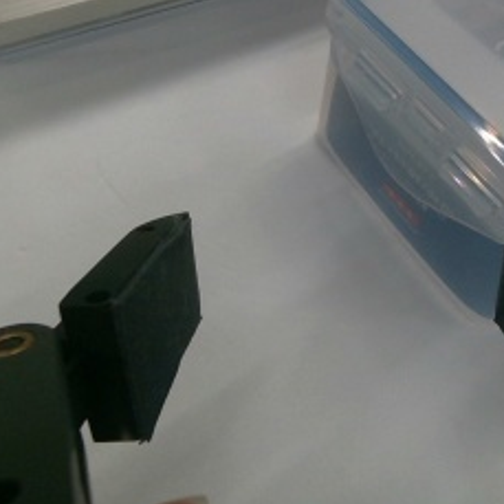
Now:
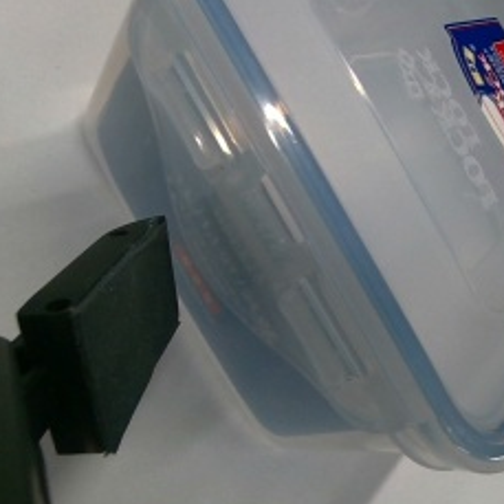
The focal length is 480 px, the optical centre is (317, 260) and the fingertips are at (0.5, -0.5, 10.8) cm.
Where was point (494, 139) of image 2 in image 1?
out of view
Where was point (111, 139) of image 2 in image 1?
[333, 130]
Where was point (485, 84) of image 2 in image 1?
out of view
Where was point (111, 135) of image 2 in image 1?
[332, 127]
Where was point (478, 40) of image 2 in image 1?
out of view
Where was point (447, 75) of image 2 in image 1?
out of view
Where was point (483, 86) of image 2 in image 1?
out of view
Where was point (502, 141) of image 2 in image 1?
out of view
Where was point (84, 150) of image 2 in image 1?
[320, 149]
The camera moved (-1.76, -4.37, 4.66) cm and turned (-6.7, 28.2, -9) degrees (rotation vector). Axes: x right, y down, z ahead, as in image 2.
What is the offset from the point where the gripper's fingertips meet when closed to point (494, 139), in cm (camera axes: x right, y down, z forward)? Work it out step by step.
Match in image 1: out of view, so can't triangulate
Estimated depth: about 12.1 cm
Right of the camera = (x - centre x) * depth / focal length = (494 - 317) * 12.1 / 480 = 4.5 cm
Down from the camera = (y - centre y) * depth / focal length = (139 - 260) * 12.1 / 480 = -3.1 cm
From the fingertips = (right, down, depth) - fingertips = (4.5, -3.1, 12.1) - (0.5, -0.5, 10.8) = (4.0, -2.6, 1.3) cm
Would closing now pinch that exact spot? no
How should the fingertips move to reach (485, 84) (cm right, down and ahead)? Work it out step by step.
Match in image 1: out of view, so can't triangulate
Estimated depth: about 12.8 cm
Right of the camera = (x - centre x) * depth / focal length = (485 - 317) * 12.8 / 480 = 4.5 cm
Down from the camera = (y - centre y) * depth / focal length = (84 - 260) * 12.8 / 480 = -4.7 cm
From the fingertips = (right, down, depth) - fingertips = (4.5, -4.7, 12.8) - (0.5, -0.5, 10.8) = (4.0, -4.2, 2.0) cm
Would closing now pinch that exact spot? no
